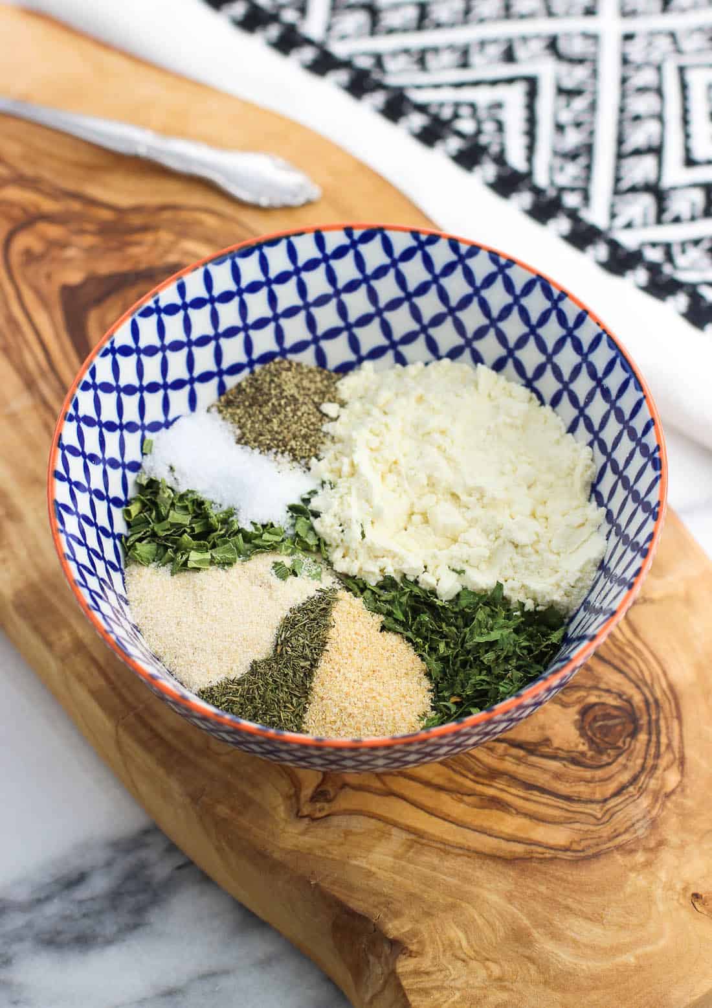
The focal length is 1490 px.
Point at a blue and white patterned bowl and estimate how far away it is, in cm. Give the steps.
Pixel: (345, 332)
Endpoints: (54, 442), (652, 412)
Size in pixels = √((652 - 54)² + (442 - 412)²) = 599 px
True size ≈ 13.6 cm
Depth = focal length × true size / size in pixels = 1490 × 13.6 / 599 = 33.8 cm
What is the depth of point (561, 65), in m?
0.432
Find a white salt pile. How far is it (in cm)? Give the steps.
Pixel: (226, 469)
Endpoints: (155, 438), (296, 501)
Size in pixels = √((296 - 155)² + (501 - 438)²) = 154 px
True size ≈ 3.5 cm
Depth = focal length × true size / size in pixels = 1490 × 3.5 / 154 = 33.9 cm
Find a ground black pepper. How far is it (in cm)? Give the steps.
Pixel: (281, 408)
Endpoints: (221, 415), (335, 398)
Size in pixels = √((335 - 221)² + (415 - 398)²) = 115 px
True size ≈ 2.7 cm
Depth = focal length × true size / size in pixels = 1490 × 2.7 / 115 = 35.0 cm
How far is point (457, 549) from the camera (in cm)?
32.3
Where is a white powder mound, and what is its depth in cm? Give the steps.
Pixel: (458, 487)
Endpoints: (325, 429), (603, 549)
Size in pixels = √((603 - 325)² + (549 - 429)²) = 303 px
True size ≈ 6.7 cm
Depth = focal length × true size / size in pixels = 1490 × 6.7 / 303 = 32.9 cm
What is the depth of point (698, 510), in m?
0.373
